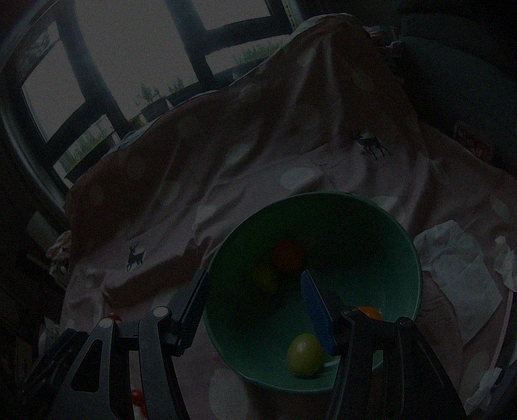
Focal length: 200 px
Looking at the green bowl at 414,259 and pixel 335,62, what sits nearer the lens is the green bowl at 414,259.
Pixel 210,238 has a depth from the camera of 30 centimetres.
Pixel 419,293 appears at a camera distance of 11 centimetres.
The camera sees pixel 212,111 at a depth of 49 centimetres.
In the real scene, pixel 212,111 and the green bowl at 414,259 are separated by 56 centimetres, point to point.
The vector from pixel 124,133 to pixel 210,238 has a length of 109 centimetres.
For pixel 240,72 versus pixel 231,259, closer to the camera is pixel 231,259.
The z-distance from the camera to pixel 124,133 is 90 centimetres.
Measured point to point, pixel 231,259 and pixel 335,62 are 51 centimetres apart.
